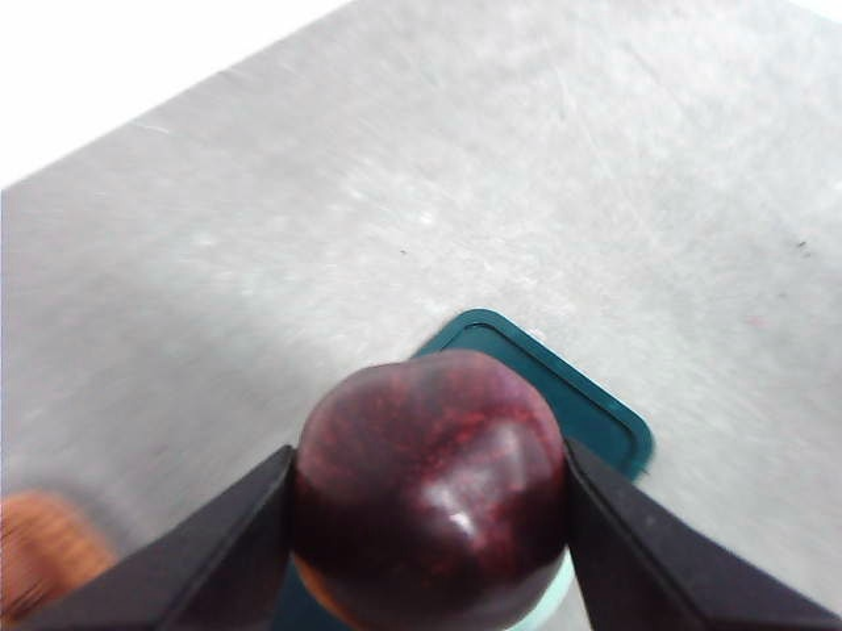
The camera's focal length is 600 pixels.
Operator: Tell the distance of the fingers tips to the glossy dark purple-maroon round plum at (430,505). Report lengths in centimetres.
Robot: About 2.6 centimetres from the glossy dark purple-maroon round plum at (430,505).
